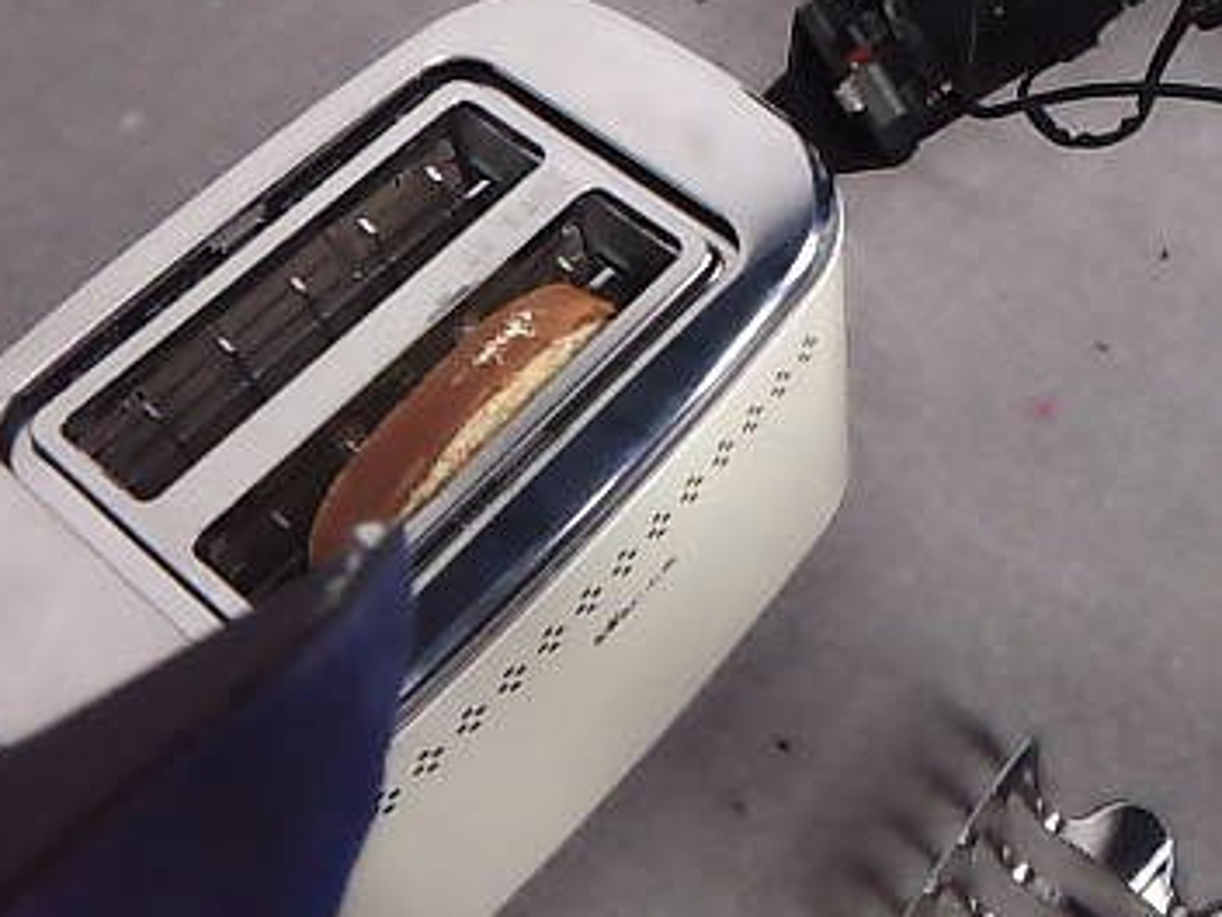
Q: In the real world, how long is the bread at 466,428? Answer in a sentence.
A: A ruler laid along the bread at 466,428 would read about 9.6 cm.
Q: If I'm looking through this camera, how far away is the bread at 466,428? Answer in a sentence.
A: The distance from the camera to the bread at 466,428 comes out to 39.5 cm.
